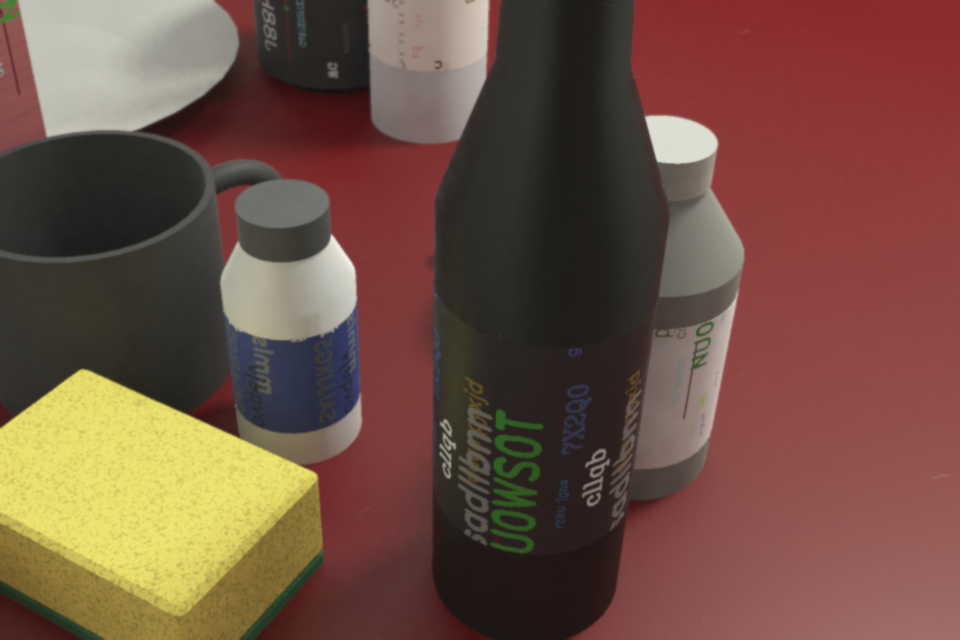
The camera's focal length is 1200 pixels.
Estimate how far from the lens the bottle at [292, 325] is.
About 388 mm.

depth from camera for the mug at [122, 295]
About 401 mm.

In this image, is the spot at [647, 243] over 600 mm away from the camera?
No.

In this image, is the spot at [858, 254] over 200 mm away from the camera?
Yes.

